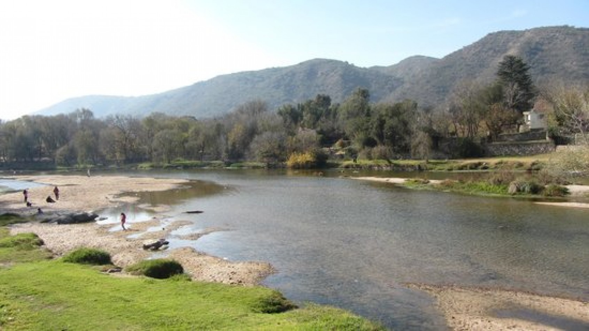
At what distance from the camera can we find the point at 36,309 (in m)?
16.0

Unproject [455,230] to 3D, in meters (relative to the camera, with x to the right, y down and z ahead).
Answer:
(12.81, 5.15, 34.69)

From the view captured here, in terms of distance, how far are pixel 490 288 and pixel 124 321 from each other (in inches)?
679

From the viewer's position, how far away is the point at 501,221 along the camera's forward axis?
1460 inches

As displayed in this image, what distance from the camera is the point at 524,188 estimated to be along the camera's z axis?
50.8m

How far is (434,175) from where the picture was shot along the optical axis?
76312mm

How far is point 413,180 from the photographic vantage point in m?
66.0

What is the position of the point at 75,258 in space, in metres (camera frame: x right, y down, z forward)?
(-12.38, 5.25, 24.58)

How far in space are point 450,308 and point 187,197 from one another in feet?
159

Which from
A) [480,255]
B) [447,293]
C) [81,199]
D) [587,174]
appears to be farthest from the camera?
[81,199]

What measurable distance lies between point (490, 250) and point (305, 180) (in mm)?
52144

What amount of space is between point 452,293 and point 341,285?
5471 millimetres

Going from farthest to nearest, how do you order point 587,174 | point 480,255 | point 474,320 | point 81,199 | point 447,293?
1. point 81,199
2. point 587,174
3. point 480,255
4. point 447,293
5. point 474,320

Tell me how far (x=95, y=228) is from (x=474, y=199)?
39954 mm

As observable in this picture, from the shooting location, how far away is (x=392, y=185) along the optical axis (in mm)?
65875

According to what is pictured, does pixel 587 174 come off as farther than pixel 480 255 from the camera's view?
Yes

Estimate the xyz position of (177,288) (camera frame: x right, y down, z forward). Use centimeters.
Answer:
(-522, 546, 1934)

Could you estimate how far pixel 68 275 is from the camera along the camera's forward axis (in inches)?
800

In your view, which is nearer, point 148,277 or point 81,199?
point 148,277

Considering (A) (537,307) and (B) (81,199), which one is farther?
(B) (81,199)

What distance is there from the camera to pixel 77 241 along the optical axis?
1305 inches

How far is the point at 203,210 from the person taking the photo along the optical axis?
4922 centimetres

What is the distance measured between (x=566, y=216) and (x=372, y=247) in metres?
19.7
